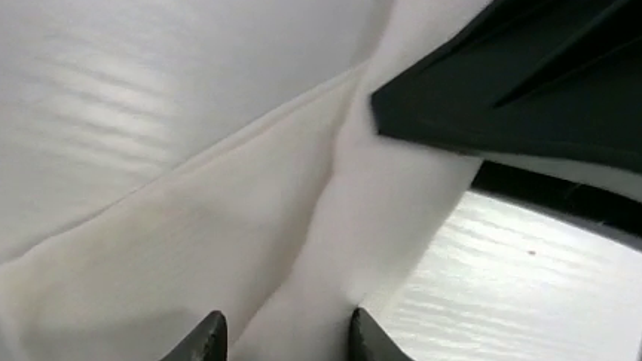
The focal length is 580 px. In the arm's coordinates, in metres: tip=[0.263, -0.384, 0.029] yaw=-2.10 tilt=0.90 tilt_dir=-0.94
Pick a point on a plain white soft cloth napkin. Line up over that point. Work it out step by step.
Plain white soft cloth napkin: pixel (299, 222)
Going straight down, the gripper lands at: (251, 307)
Gap right in the image: about 0.015 m
Gap up in the image: about 0.024 m
Image right, in the arm's axes = (cos(yaw), sin(yaw)) = (cos(-2.10), sin(-2.10)) = (-0.505, -0.863)
Image up, in the arm's axes = (-sin(yaw), cos(yaw)) = (0.863, -0.505)
Move = gap right * image right + gap up * image up = 0.015 * (-0.505, -0.863) + 0.024 * (0.863, -0.505) = (0.013, -0.025) m
Goal = tip + move = (0.263, -0.384) + (0.013, -0.025) = (0.276, -0.409) m
Distance to move = sqrt(0.013^2 + (-0.025)^2) = 0.028 m
Lined up before moving (within 0.02 m)? 0.028 >= 0.02, so no
